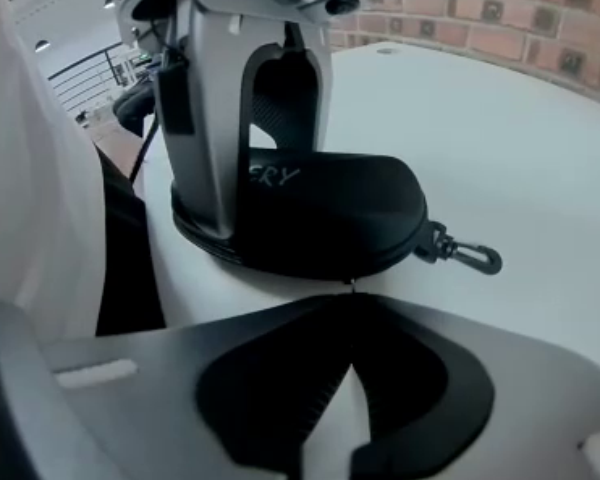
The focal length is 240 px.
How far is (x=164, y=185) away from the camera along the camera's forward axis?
24.3 cm

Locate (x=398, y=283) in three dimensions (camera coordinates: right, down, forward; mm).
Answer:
(55, 27, 136)

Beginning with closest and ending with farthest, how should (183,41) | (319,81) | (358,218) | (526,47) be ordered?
(183,41)
(358,218)
(319,81)
(526,47)

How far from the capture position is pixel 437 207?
0.515 feet

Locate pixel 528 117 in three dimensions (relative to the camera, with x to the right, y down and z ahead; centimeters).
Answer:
(27.3, -13.5, 19.0)

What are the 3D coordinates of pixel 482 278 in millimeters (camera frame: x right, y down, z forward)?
(104, 28, 122)

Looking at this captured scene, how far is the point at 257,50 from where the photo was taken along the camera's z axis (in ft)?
0.26

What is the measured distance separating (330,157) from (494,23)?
1.611 ft

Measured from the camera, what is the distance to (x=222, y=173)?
0.10 m

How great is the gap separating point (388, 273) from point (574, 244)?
137 mm

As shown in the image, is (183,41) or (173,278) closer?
(183,41)

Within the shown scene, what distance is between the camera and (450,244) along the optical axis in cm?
13.8

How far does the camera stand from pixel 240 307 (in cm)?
15.0

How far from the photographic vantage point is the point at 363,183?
106mm

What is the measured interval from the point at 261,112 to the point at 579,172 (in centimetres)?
29.1

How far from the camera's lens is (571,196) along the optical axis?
4.91 inches

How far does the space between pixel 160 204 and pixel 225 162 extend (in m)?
0.16

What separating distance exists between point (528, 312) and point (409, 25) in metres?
0.63

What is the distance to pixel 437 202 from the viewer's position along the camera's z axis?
6.25 inches

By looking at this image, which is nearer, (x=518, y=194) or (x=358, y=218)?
(x=358, y=218)

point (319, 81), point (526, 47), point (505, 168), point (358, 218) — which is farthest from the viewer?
point (526, 47)

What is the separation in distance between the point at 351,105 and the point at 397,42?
40.9 centimetres

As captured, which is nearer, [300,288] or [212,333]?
[212,333]
